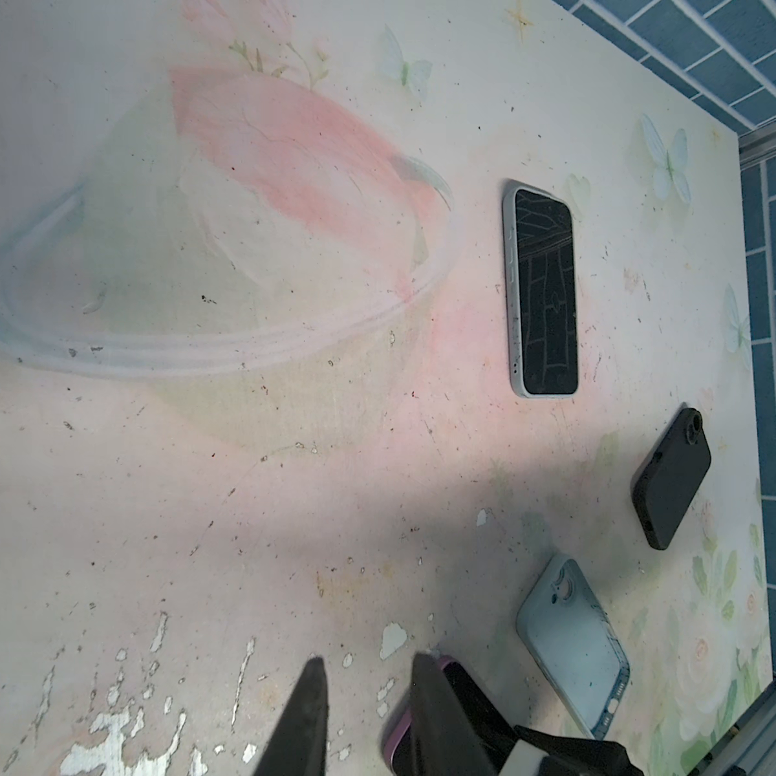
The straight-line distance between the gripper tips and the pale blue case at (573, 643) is 0.34m.
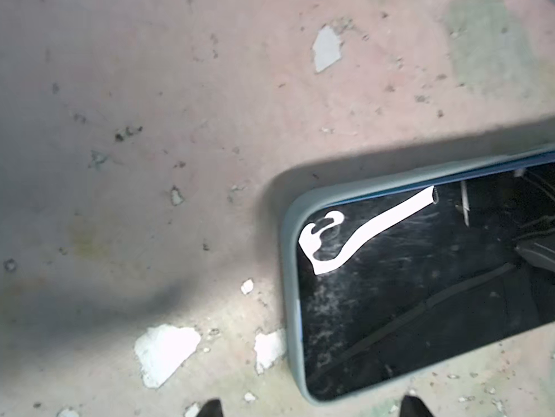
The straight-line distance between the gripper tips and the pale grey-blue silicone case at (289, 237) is 0.04m.
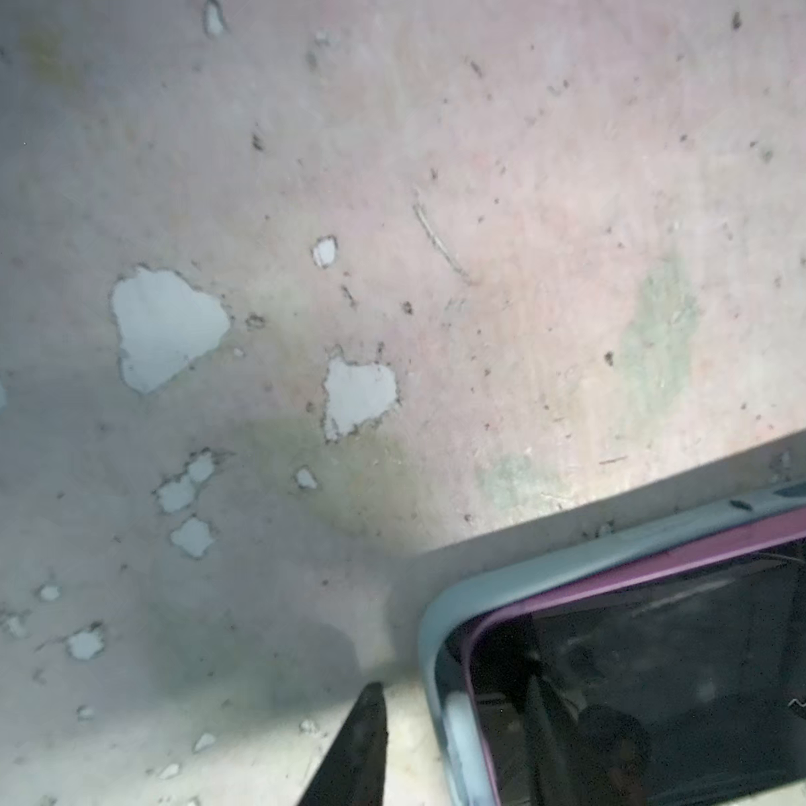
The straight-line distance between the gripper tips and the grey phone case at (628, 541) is 0.05m.
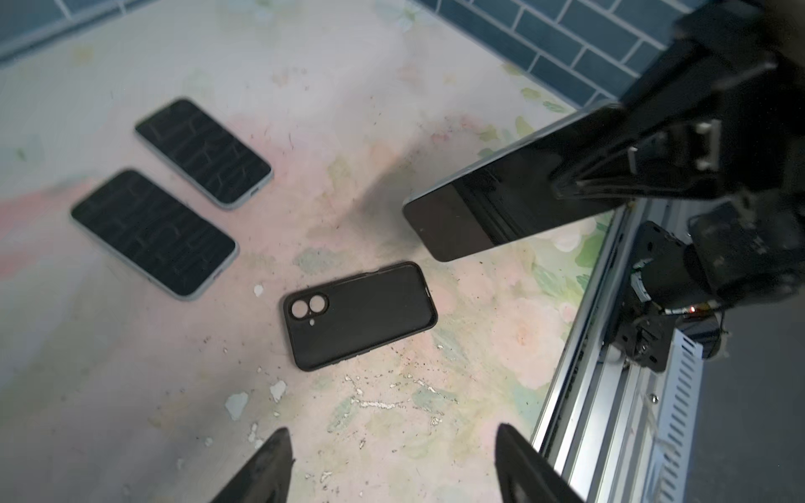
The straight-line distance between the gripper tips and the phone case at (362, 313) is 0.20m.
